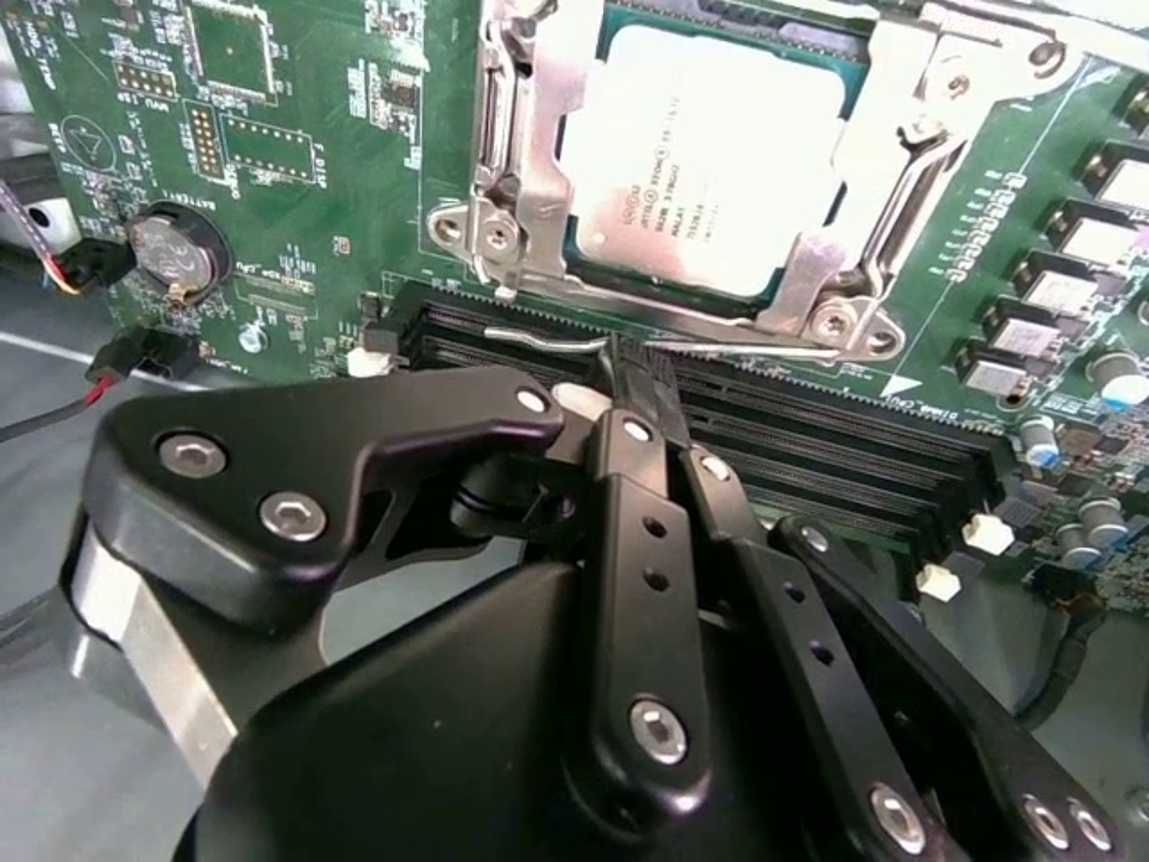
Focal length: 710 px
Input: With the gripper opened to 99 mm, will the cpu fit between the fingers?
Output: Yes.
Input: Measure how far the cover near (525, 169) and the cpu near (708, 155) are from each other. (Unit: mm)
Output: 34
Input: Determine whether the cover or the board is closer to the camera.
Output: cover
